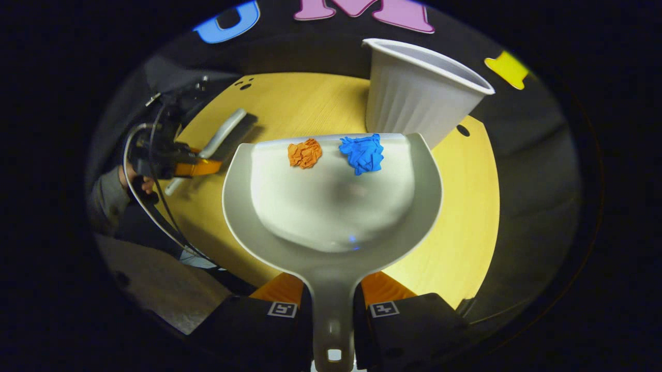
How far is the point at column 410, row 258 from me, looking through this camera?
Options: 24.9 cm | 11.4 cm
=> 24.9 cm
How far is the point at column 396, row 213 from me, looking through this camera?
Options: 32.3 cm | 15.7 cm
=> 15.7 cm
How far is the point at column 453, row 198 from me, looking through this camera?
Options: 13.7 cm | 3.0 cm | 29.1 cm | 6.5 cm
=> 29.1 cm
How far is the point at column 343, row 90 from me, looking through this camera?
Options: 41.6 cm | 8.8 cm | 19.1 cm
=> 41.6 cm
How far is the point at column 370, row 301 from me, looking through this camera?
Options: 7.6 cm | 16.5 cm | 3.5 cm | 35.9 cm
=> 7.6 cm
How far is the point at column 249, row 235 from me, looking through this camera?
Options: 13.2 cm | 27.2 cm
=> 13.2 cm
